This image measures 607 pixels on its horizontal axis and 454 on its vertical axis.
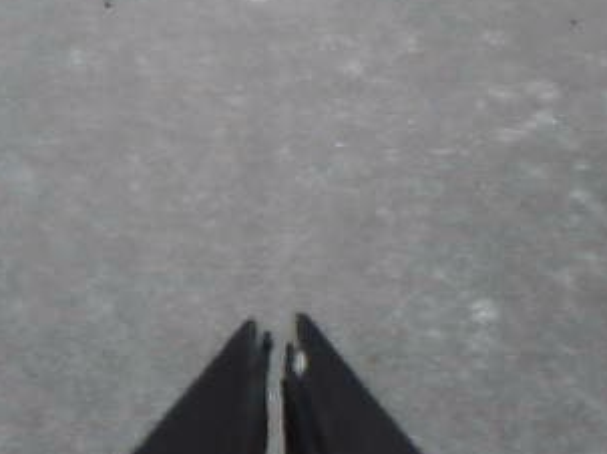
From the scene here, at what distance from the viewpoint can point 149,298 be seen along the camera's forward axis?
0.946ft

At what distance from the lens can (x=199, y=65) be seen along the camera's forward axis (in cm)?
40.6

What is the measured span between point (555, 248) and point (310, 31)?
17.5 centimetres

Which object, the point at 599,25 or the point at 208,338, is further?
the point at 599,25

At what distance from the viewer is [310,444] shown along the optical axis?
0.312 ft

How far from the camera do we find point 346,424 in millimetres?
98

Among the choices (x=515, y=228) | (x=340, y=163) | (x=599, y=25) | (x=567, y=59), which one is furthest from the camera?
(x=599, y=25)

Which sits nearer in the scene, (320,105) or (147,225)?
(147,225)

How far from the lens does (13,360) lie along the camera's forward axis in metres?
0.27

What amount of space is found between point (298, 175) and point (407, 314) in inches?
3.08

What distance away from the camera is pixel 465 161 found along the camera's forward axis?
0.36 metres

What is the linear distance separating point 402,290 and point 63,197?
0.407 ft

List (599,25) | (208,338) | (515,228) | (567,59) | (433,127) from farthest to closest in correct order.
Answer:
(599,25), (567,59), (433,127), (515,228), (208,338)

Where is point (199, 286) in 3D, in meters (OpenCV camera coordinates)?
(-0.033, 0.019, 0.294)

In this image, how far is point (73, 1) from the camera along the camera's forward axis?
1.464 feet

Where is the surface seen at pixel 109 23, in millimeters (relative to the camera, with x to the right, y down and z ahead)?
(-93, -98, 429)

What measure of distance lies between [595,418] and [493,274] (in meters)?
0.06

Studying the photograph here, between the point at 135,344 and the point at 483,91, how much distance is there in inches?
8.18

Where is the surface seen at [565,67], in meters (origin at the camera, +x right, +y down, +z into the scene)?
(0.123, -0.075, 0.428)

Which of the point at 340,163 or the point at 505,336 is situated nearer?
the point at 505,336

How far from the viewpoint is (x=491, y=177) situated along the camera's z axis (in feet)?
1.16

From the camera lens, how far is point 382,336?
28.4 centimetres

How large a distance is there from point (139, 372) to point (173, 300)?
31 mm
